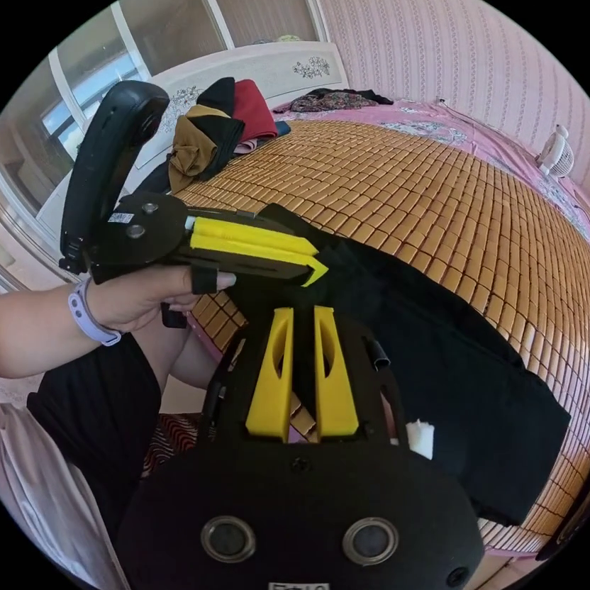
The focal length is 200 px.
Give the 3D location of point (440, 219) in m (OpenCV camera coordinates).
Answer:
(0.229, -0.124, 0.253)

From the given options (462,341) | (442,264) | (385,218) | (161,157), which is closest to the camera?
(462,341)

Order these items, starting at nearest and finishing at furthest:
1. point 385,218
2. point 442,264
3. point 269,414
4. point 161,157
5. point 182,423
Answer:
point 269,414 < point 442,264 < point 385,218 < point 182,423 < point 161,157

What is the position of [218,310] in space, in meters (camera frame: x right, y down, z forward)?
(-0.102, 0.019, 0.252)

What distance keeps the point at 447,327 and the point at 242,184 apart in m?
0.468

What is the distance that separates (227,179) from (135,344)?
16.91 inches

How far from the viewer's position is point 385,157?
37.8 centimetres

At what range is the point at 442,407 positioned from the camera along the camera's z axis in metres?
0.133

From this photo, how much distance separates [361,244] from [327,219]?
7.8 cm

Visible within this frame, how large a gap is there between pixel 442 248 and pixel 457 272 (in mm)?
43

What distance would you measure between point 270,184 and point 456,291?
1.269ft

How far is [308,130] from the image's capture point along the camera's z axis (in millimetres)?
575

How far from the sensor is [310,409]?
0.544 ft

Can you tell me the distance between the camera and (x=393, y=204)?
11.38 inches

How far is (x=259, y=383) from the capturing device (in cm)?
7.0

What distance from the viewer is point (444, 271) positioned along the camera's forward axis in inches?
8.19

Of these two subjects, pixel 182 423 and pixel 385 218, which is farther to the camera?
pixel 182 423

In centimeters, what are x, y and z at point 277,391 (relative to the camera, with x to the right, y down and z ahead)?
(-0.7, 3.5, 6.7)

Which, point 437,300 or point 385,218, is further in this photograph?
point 385,218

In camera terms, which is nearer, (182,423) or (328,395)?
(328,395)

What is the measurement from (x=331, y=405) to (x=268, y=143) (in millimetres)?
748

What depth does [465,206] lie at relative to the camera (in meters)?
0.255

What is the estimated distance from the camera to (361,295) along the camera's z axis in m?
0.208
